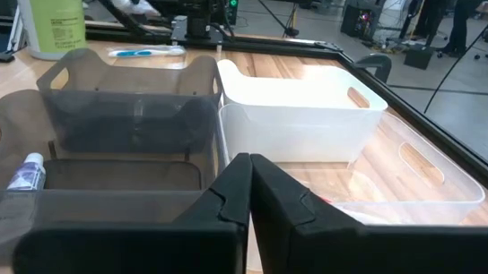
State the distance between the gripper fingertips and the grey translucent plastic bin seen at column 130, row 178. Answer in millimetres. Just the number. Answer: 233
